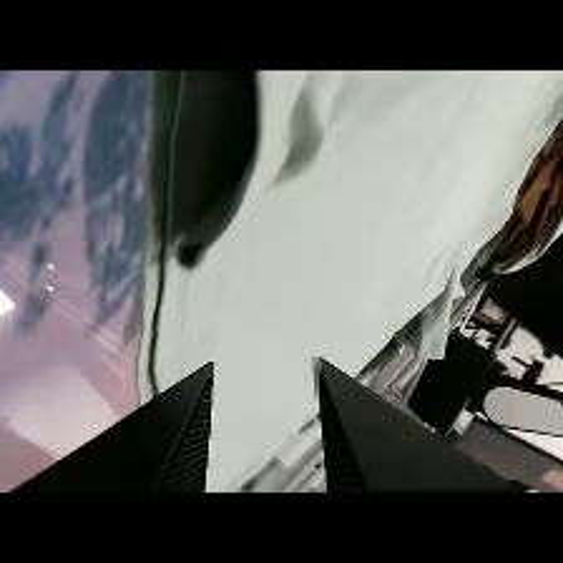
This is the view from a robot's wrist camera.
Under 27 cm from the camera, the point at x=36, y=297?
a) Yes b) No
a

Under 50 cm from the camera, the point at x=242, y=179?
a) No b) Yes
b

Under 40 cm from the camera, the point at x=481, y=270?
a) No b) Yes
a

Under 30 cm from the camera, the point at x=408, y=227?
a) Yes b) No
b

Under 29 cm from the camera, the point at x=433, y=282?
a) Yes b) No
b

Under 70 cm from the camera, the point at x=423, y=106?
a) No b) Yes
b

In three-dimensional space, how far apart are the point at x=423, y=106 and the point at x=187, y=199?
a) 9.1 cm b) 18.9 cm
b

